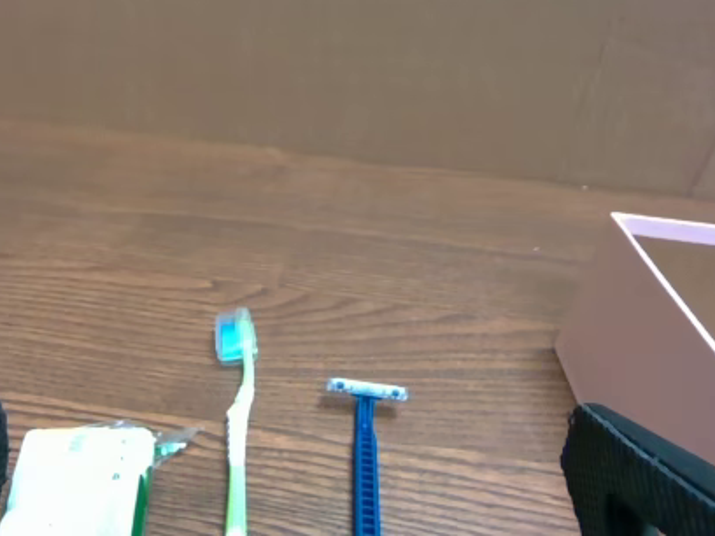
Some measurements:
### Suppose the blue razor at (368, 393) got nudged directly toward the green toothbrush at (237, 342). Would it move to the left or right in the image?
left

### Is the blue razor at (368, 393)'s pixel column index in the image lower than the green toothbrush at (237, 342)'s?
no

